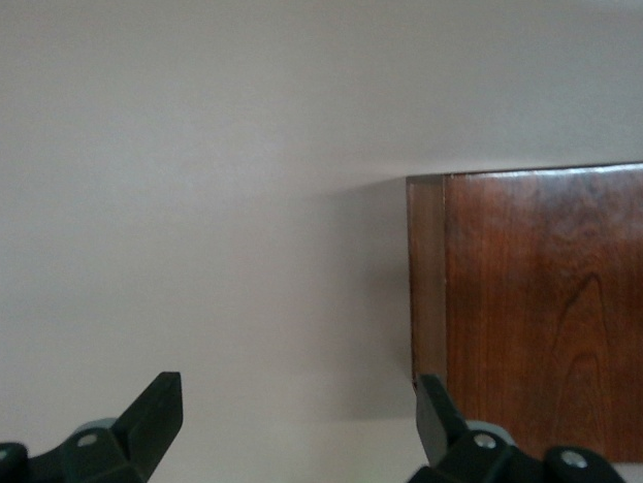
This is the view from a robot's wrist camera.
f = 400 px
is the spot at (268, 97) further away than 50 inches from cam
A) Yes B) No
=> B
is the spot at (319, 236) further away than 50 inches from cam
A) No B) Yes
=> A
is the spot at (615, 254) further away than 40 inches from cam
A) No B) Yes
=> A
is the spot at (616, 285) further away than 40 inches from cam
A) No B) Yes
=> A
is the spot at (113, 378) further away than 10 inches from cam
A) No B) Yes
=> B
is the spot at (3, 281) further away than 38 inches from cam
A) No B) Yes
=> A
